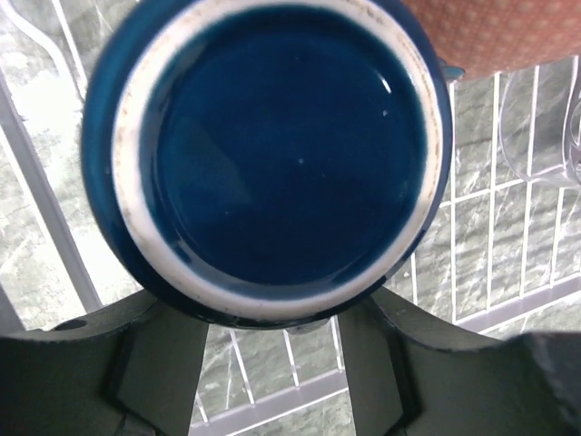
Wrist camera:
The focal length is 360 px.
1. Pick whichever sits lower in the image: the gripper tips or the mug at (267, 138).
The gripper tips
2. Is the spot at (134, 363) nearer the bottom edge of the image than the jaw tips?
Yes
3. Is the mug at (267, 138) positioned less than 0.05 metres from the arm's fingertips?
No
